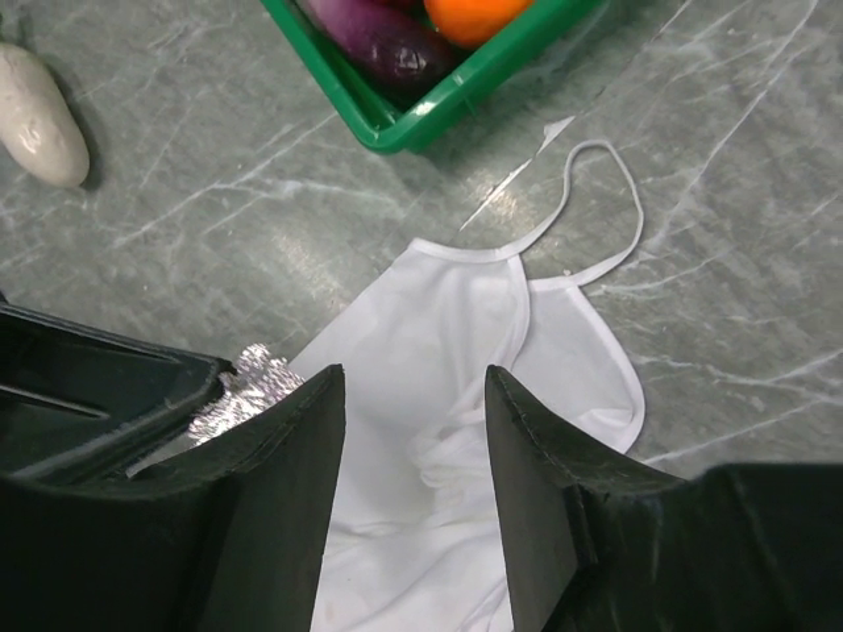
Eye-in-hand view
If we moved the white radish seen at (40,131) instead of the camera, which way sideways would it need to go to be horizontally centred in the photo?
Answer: right
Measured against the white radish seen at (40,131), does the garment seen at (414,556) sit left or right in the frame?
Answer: right
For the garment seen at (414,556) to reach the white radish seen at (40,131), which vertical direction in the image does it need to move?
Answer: up
